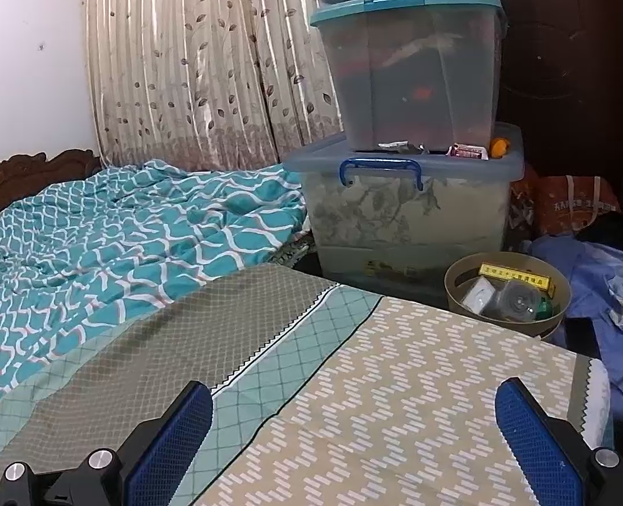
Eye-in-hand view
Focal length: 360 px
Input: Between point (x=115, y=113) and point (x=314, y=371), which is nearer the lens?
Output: point (x=314, y=371)
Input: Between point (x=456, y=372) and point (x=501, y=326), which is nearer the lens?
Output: point (x=456, y=372)
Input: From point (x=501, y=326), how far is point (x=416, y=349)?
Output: 0.142m
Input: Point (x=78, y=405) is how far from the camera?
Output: 0.396m
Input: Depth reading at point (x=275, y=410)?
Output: 0.351m
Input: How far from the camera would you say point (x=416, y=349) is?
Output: 0.402m
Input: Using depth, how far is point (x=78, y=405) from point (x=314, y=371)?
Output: 0.352m
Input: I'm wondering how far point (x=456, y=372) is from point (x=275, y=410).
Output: 0.204m
